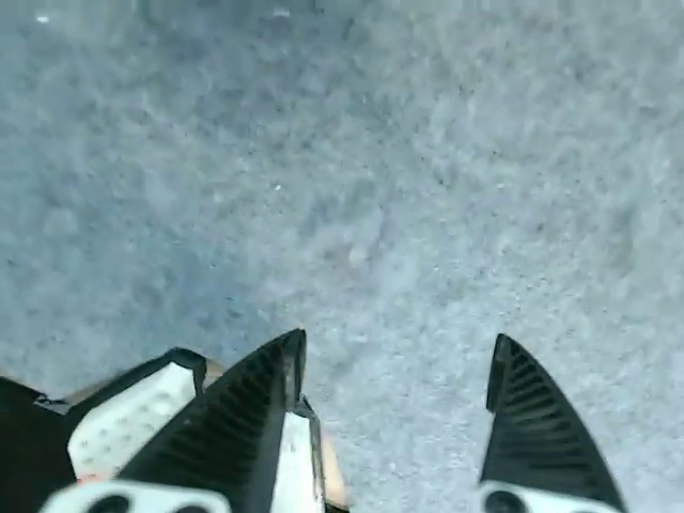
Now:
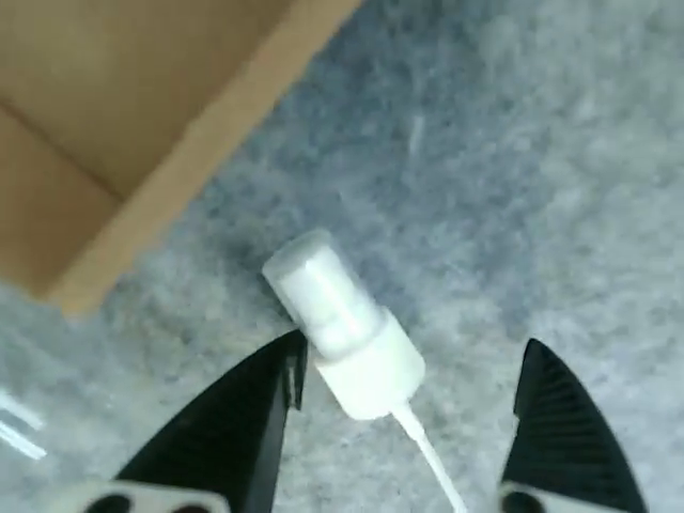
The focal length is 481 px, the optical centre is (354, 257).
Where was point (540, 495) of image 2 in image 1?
on the gripper
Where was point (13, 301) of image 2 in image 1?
out of view
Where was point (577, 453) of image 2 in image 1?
on the gripper
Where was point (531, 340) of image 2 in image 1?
on the gripper
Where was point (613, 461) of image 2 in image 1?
on the gripper
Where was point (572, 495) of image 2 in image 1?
on the gripper
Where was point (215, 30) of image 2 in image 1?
out of view
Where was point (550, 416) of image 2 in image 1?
on the gripper
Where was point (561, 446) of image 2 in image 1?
on the gripper
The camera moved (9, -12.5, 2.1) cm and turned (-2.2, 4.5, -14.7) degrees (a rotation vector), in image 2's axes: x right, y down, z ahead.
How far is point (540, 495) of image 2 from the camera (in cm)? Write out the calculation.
Same point in image 1: it moves with the camera, so can't triangulate
Depth ≈ 7.5 cm
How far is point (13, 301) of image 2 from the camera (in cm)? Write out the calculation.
Same point in image 1: out of view, so can't triangulate
Depth ≈ 12.4 cm
